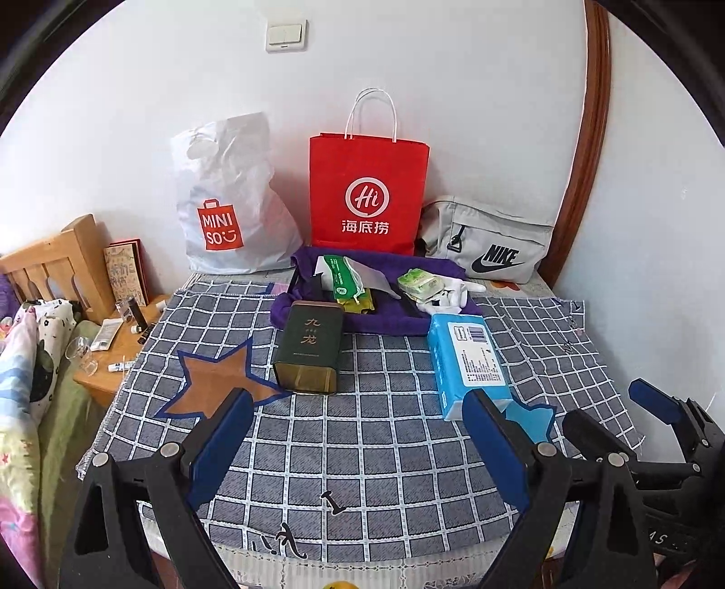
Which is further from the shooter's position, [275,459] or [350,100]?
[350,100]

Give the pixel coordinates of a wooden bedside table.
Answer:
(113, 349)

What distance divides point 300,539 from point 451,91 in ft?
2.729

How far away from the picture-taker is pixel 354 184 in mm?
501

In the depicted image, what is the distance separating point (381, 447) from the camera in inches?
12.32

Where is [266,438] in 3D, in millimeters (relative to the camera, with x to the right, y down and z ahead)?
(-112, 151, 304)

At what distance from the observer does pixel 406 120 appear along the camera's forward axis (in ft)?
1.681

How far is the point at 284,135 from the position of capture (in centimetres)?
52.0

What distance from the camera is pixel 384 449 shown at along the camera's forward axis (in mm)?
311

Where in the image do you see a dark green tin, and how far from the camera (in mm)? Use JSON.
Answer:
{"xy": [311, 346], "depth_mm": 346}

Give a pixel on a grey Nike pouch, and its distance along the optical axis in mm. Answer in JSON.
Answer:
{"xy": [490, 244], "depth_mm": 566}

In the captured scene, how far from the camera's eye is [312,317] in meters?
0.387

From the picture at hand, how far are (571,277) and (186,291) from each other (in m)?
1.025

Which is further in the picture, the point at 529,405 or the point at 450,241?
the point at 450,241

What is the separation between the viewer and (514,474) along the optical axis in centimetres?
6.7

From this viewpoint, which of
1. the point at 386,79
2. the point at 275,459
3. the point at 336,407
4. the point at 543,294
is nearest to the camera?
the point at 275,459

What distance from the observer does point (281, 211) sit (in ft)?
1.658

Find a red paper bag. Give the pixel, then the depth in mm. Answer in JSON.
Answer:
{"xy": [367, 194], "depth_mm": 514}

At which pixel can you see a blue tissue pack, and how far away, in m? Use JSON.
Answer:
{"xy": [466, 362], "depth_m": 0.351}

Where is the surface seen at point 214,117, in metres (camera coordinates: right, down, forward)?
(-0.336, -0.460, 0.463)

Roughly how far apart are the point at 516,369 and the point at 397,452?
259mm

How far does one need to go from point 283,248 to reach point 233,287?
0.130 metres

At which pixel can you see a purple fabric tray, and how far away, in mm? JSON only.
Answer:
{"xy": [385, 319], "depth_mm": 438}
